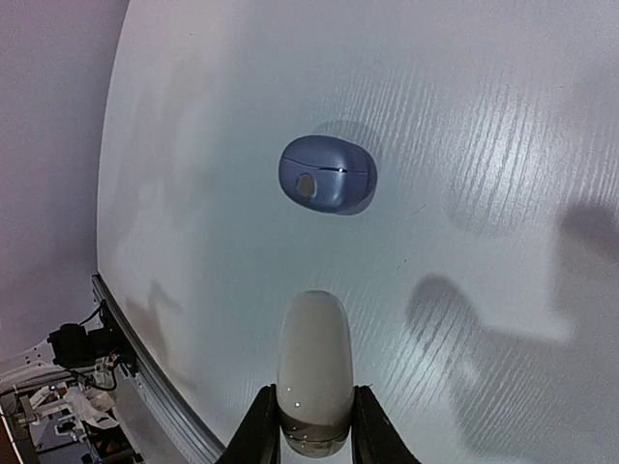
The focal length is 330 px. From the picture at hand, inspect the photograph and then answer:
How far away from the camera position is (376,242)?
0.203 m

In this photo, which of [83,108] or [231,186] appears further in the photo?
[83,108]

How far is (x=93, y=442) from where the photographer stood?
278.9 cm

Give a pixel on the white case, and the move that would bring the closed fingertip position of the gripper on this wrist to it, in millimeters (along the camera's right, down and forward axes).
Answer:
(315, 365), offset (0, -17, -11)

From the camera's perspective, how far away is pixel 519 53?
5.24 inches

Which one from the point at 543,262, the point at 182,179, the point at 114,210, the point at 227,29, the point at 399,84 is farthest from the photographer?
the point at 114,210

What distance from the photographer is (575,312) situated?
0.128m

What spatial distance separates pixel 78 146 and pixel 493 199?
2.577ft

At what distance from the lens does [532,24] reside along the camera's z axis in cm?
12.5

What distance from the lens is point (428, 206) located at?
17.9 cm

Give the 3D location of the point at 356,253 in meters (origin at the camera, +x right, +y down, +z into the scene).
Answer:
(0.030, 0.015, 0.214)

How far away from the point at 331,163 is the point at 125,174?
442 millimetres

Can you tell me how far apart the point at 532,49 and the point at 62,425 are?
4.595m

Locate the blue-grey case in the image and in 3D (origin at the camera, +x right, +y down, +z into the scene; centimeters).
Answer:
[328,175], at (1.0, -3.2, 19.0)

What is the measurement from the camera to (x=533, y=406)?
0.141 meters

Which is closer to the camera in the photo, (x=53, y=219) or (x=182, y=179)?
(x=182, y=179)

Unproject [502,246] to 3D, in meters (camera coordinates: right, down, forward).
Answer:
(0.101, 0.008, 0.154)

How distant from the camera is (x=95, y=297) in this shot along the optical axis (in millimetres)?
731

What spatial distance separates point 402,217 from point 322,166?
5.6 cm
